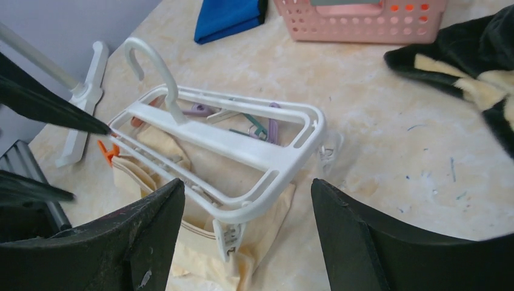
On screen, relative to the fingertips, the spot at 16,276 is lower.
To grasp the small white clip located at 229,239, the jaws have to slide left.
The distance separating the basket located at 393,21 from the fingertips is 0.28 m.
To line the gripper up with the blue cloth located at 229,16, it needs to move 0.05 m left.
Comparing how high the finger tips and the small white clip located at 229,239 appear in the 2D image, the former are higher.
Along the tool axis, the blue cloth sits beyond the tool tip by 0.41 m.
